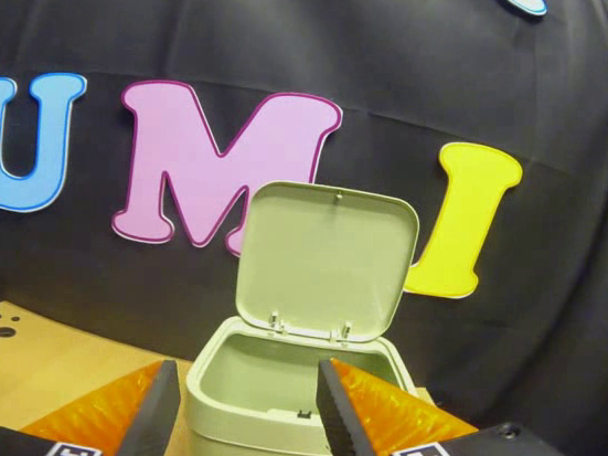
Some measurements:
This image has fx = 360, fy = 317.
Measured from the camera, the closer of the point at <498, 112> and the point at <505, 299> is the point at <498, 112>.
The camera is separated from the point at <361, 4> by 45.8 cm.
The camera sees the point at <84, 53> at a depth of 44.6 cm.
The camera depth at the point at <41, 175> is 49.4 cm.
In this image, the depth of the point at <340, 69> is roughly 48.3 cm.
